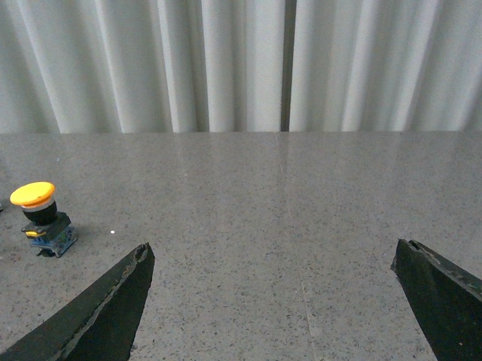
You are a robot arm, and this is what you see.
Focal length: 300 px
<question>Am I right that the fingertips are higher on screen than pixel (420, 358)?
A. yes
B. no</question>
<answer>A. yes</answer>
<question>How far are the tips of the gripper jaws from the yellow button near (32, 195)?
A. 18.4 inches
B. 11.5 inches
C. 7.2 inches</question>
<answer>B. 11.5 inches</answer>
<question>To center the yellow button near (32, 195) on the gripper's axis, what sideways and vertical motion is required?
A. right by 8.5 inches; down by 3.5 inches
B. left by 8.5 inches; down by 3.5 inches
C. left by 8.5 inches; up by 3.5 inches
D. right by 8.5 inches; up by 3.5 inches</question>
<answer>B. left by 8.5 inches; down by 3.5 inches</answer>
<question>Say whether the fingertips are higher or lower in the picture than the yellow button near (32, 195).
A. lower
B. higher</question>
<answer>A. lower</answer>
